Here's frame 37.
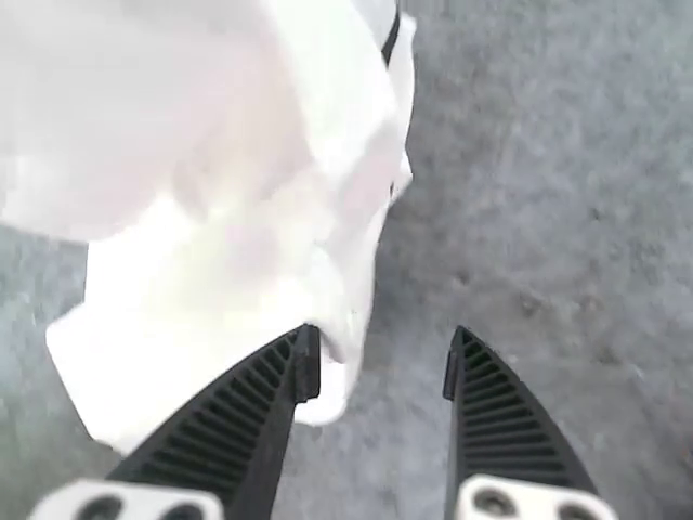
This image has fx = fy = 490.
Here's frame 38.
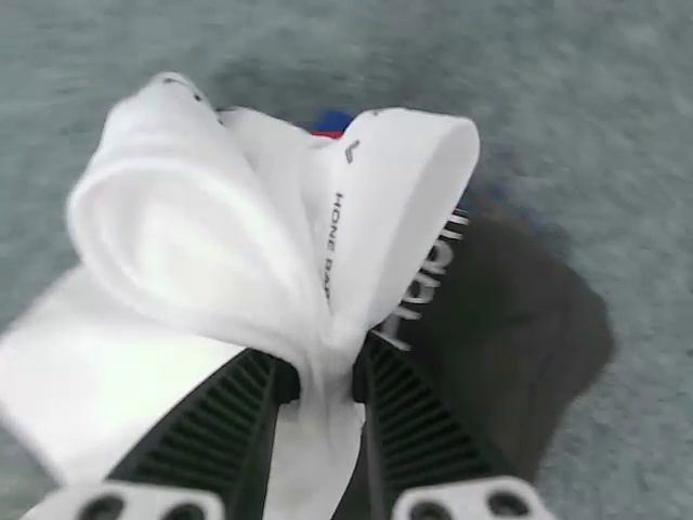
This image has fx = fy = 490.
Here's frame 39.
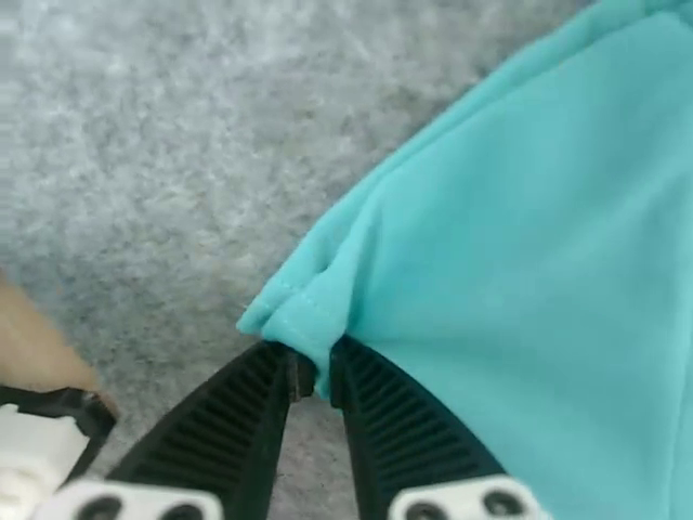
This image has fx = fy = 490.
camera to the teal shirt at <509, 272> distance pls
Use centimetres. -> roughly 10.8 cm
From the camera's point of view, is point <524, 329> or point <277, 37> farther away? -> point <524, 329>
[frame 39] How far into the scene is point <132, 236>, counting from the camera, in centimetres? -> roughly 10.5 cm
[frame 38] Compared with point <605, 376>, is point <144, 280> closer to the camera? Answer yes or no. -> yes
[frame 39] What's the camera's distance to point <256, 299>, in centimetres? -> roughly 11.2 cm
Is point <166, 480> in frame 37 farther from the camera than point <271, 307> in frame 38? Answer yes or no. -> no
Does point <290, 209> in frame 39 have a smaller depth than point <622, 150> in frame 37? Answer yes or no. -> yes
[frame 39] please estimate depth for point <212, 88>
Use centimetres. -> roughly 9.1 cm
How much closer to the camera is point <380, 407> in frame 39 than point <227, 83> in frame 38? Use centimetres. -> 18.0 cm
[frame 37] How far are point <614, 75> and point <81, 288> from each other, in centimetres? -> roughly 25.3 cm
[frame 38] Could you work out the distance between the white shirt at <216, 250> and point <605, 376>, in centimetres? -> roughly 19.7 cm
